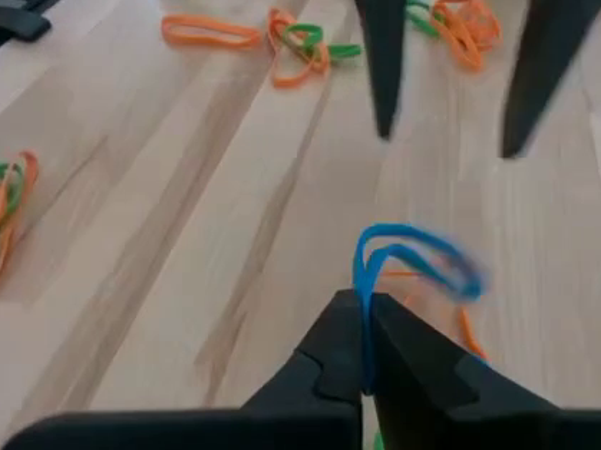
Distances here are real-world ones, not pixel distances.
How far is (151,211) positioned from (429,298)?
0.497ft

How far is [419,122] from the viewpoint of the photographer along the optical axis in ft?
1.02

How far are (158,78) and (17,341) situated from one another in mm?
194

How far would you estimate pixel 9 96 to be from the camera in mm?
301

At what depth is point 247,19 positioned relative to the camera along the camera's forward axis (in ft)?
1.25

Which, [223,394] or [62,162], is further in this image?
[62,162]

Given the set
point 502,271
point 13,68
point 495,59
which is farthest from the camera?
point 495,59

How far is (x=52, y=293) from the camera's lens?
21.7 cm

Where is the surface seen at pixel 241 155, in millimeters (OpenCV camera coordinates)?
(-35, -42, 281)

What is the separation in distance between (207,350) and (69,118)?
7.08 inches

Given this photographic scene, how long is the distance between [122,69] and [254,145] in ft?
0.39

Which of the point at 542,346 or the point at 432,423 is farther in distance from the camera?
the point at 542,346

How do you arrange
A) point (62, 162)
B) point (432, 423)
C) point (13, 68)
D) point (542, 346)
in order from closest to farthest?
point (432, 423), point (542, 346), point (62, 162), point (13, 68)

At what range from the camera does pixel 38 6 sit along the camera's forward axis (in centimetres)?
36.7

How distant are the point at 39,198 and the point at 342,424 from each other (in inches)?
10.24

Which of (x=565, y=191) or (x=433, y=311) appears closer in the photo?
(x=433, y=311)

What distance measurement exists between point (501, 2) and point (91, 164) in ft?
1.29

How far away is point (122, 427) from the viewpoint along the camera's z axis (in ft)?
0.11

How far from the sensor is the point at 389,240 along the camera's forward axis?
0.812 feet

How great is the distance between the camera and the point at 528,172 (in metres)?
0.29

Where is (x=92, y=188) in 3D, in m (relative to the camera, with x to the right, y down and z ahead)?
(-0.113, -0.020, 0.258)

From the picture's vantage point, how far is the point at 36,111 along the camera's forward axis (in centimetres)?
29.4

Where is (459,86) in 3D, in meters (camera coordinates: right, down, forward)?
(0.119, -0.103, 0.342)
